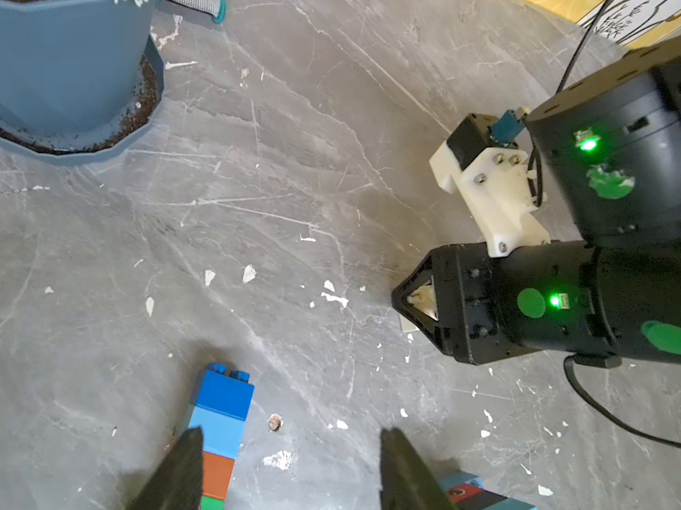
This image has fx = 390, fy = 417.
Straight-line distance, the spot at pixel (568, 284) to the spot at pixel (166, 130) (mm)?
approx 266 mm
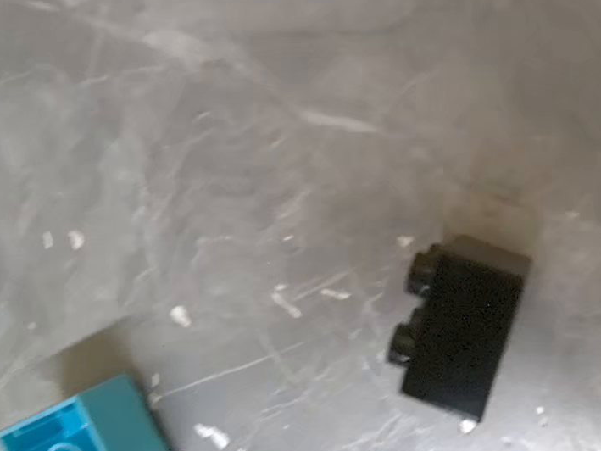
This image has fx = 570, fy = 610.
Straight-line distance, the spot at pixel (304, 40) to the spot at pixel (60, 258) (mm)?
approx 100 mm
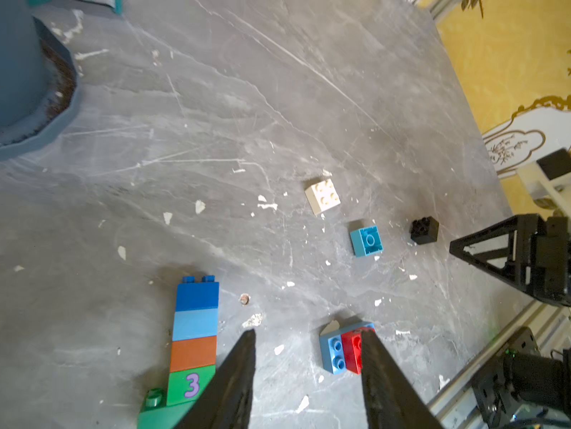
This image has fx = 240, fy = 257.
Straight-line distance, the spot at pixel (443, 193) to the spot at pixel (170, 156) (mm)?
approx 442 mm
